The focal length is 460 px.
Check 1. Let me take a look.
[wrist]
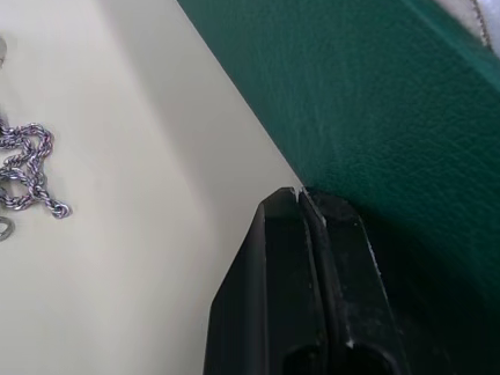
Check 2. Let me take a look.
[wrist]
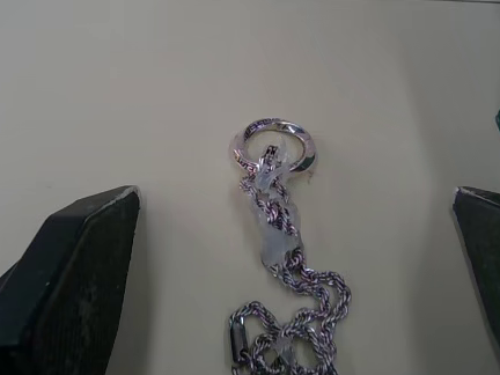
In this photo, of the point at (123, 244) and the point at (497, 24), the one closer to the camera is the point at (123, 244).
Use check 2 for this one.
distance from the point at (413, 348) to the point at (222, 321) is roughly 4 cm
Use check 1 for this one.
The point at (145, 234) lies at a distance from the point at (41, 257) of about 2 cm.
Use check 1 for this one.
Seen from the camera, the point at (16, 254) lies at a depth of 9 cm.
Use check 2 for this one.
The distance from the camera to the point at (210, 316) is 9 cm.
